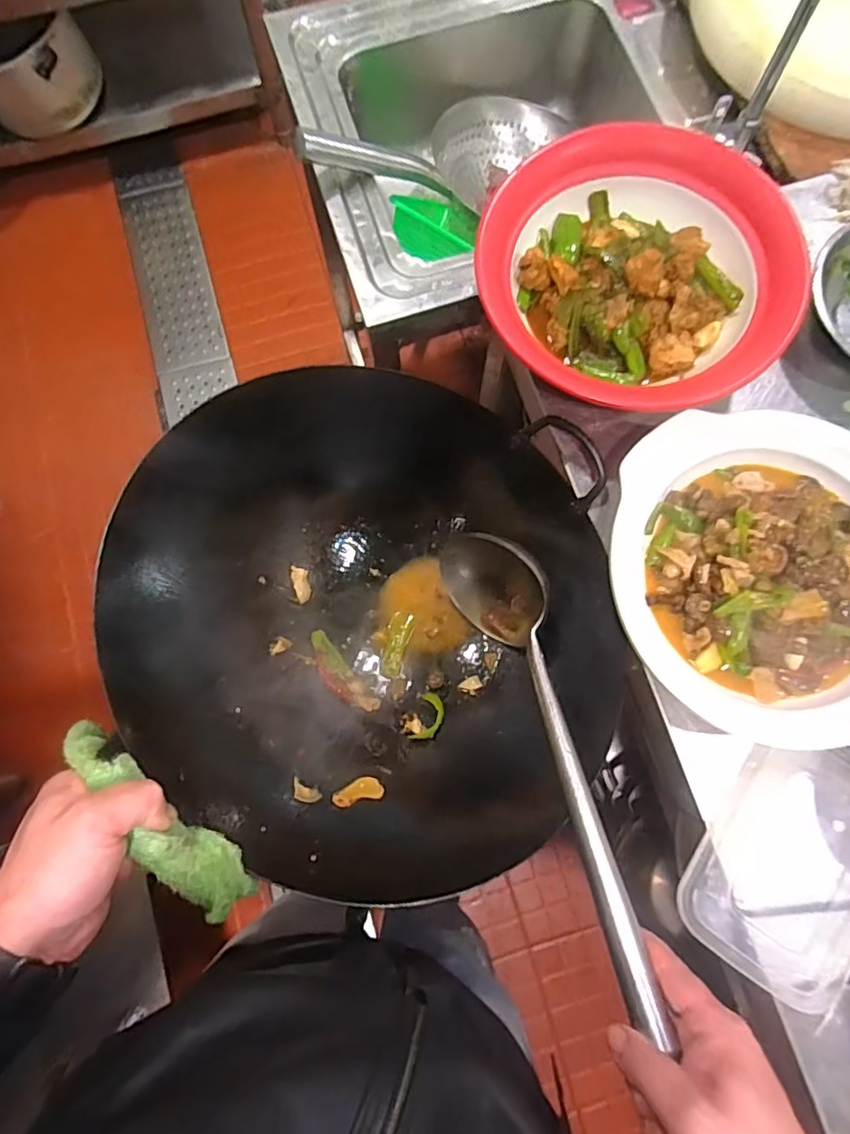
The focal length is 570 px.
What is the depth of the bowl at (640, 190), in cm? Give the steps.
Edge pixels: (474, 268), (811, 268)
Physical size ~ 33.2 cm
Size in pixels = 811 - 474 = 337 px
Depth = focal length * physical size / size in pixels = 570 * 33.2 / 337 = 56.2 cm
